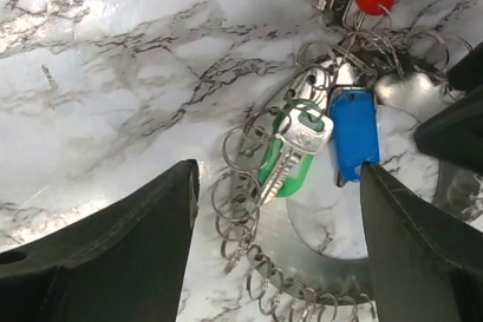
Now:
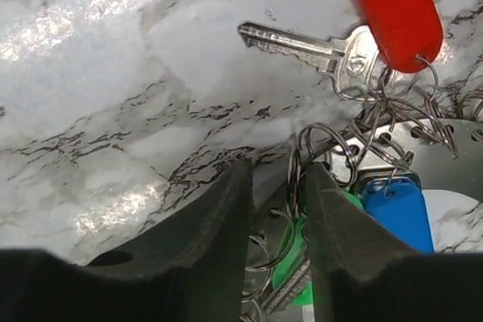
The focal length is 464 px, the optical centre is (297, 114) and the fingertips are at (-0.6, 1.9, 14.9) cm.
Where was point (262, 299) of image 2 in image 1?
[255, 185]
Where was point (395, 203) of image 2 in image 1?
[353, 105]
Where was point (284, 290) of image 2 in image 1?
[269, 182]
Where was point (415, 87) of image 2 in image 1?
[376, 28]
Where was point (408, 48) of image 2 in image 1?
out of view
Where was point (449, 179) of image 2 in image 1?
[396, 99]
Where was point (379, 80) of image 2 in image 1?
[353, 19]
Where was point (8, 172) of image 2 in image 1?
[83, 59]
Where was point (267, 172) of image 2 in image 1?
[270, 80]
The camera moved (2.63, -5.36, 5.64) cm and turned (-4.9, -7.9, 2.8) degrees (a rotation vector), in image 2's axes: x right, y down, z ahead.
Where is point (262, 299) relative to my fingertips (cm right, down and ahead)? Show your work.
Match in image 1: (255, 185)
Lens distortion: small
Without the rotation = (255, 185) rotated by (4.9, 7.9, -2.8) degrees = (322, 145)
Disparity in y = 145 - 299 = -154 px
Pixels from centre = 145 - 114 = 31 px
Depth = (focal length * move down - pixels from centre * move ahead) / disparity = (464 * (-5.36) - 31 * 5.64) / (-154) = (-2487.04 - 174.84) / (-154) = -2661.88 / (-154) = 17.3 cm
Right of the camera = (x - centre x) * depth / focal length = (262 - 297) * 17.3 / 464 = -1.3 cm
Down from the camera = (y - centre y) * depth / focal length = (299 - 114) * 17.3 / 464 = 6.9 cm
Offset = (right, down, depth) - fingertips = (-1.3, 6.9, 17.3) - (-0.6, 1.9, 14.9) = (-0.7, 5.0, 2.4) cm
Between the fingers? no
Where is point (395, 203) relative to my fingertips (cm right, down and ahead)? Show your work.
Match in image 1: (353, 105)
Lens distortion: small
Without the rotation = (353, 105) rotated by (4.9, 7.9, -2.8) degrees = (418, 60)
Disparity in y = 60 - 203 = -143 px
Pixels from centre = 60 - 114 = -54 px
Depth = (focal length * move down - pixels from centre * move ahead) / disparity = (464 * (-5.36) - (-54) * 5.64) / (-143) = (-2487.04 - (-304.56)) / (-143) = -2182.48 / (-143) = 15.3 cm
Right of the camera = (x - centre x) * depth / focal length = (395 - 297) * 15.3 / 464 = 3.2 cm
Down from the camera = (y - centre y) * depth / focal length = (203 - 114) * 15.3 / 464 = 2.9 cm
Offset = (right, down, depth) - fingertips = (3.2, 2.9, 15.3) - (-0.6, 1.9, 14.9) = (3.8, 1.0, 0.4) cm
Between the fingers? maybe
